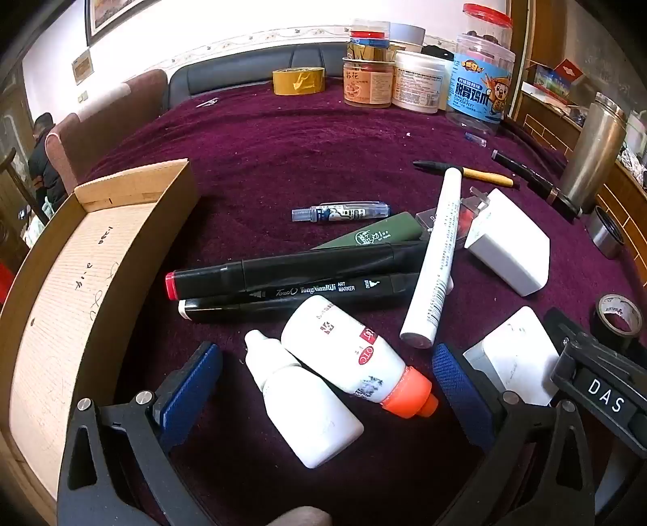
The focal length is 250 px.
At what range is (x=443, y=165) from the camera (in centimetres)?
19.9

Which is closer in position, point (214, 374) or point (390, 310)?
point (214, 374)

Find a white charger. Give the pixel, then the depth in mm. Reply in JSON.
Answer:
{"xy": [509, 242], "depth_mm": 111}

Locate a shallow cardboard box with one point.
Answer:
[81,283]

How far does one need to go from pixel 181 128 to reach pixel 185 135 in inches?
1.70

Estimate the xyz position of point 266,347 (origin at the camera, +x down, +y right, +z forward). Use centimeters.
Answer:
(3.1, -2.4, 9.7)

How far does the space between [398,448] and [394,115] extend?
1.229 feet

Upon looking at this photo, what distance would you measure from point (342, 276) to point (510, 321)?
0.086 m

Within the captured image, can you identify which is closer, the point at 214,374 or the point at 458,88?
the point at 214,374

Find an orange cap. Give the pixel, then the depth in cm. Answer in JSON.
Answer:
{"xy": [407, 393], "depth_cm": 8.2}

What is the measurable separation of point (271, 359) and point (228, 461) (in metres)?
0.054

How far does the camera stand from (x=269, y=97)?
1.247ft

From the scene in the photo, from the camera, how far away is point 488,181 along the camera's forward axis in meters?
0.199

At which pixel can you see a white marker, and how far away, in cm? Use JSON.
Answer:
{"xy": [437, 259], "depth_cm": 10.8}

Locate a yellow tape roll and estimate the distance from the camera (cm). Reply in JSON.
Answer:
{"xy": [299, 81], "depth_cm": 36.0}

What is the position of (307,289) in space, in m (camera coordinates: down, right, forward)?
(0.008, -0.008, 0.113)

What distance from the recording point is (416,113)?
1.041 feet

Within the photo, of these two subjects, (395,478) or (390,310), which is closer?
(395,478)

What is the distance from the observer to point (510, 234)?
0.113 meters

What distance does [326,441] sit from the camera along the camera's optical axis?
0.066 metres

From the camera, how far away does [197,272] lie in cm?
9.5

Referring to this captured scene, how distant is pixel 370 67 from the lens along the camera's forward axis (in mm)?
266
